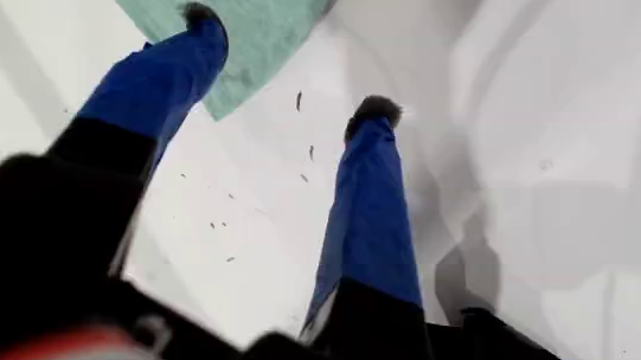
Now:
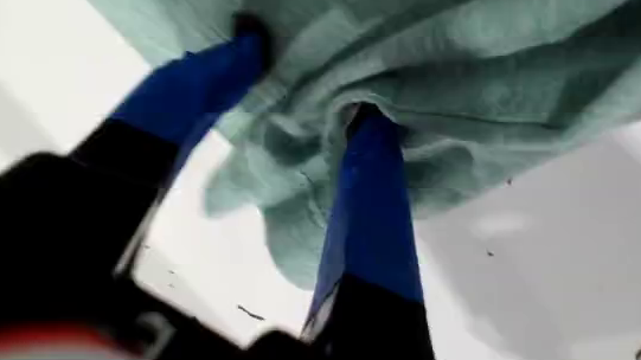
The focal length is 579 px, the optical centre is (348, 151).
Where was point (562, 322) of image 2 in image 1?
[293, 85]
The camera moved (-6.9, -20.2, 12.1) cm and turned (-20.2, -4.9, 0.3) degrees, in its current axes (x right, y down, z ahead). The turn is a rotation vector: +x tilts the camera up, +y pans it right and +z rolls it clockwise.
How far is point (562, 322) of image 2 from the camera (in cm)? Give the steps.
Same point in image 1: (293, 85)
Lens distortion: small
Corrected for the turn = (293, 85) rotated by (20.2, 4.9, -0.3) degrees = (339, -139)
Shift in y = -139 - 322 = -461 px
Pixels from centre = -139 - 151 = -290 px
Depth = (focal length × move down - pixels from centre × move ahead) / shift = (579 × (-20.2) - (-290) × 12.1) / (-461) = (-11695.8 - (-3509)) / (-461) = -8186.8 / (-461) = 17.8 cm
